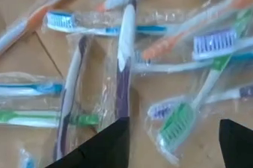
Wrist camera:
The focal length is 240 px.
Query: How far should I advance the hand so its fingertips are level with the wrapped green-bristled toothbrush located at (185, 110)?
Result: About 0.045 m, forward only.
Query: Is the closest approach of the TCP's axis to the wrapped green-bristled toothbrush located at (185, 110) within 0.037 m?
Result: yep
